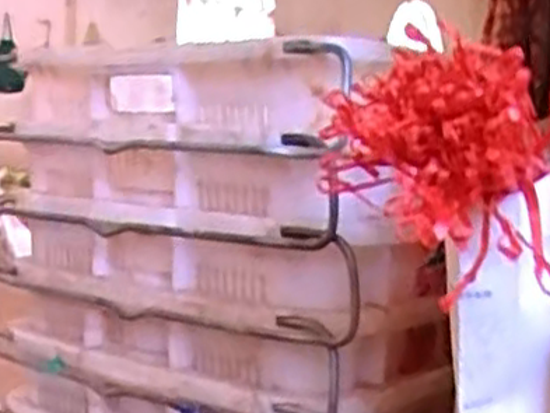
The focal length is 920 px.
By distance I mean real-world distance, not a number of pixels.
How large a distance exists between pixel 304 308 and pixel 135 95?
17.46 inches

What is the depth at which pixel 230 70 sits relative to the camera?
81.6 cm

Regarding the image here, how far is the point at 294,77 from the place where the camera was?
2.672ft

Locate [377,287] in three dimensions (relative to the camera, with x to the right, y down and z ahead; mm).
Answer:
(93, 74, 845)

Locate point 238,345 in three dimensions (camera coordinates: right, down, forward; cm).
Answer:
(-3.3, 12.7, 84.7)

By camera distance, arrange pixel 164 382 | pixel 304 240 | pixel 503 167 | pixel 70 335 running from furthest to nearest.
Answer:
pixel 70 335, pixel 164 382, pixel 304 240, pixel 503 167

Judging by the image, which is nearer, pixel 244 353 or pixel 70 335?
pixel 244 353

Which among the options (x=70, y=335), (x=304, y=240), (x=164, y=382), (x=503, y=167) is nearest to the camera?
(x=503, y=167)

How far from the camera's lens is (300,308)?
82.8 centimetres

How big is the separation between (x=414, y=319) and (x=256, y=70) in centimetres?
27.9

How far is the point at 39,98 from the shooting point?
1.027 metres

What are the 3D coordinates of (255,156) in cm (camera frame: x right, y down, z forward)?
(-1.7, -4.4, 81.1)

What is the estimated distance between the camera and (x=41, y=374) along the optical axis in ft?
3.352

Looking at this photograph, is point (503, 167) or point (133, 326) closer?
point (503, 167)

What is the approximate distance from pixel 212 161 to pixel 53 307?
27.2cm

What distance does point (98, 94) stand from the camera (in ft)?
3.079

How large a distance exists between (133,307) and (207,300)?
0.091 metres

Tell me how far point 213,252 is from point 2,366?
334mm

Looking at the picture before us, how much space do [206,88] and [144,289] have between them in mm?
226

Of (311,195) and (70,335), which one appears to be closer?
(311,195)

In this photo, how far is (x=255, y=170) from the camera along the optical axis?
825 mm

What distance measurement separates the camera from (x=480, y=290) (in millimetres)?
613

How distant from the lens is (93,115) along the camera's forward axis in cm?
93.8
